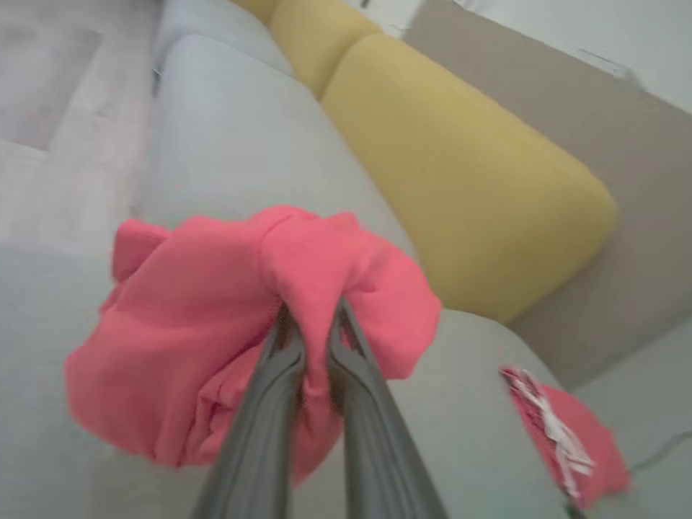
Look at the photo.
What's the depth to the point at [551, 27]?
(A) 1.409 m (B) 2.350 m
A
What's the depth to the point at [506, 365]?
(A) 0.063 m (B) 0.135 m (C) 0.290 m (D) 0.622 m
D
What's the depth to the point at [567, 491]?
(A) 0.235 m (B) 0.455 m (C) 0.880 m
B
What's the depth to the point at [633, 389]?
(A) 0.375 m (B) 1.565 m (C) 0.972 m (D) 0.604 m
C
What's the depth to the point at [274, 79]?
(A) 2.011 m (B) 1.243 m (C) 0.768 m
B
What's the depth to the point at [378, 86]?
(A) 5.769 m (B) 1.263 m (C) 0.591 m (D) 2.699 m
B
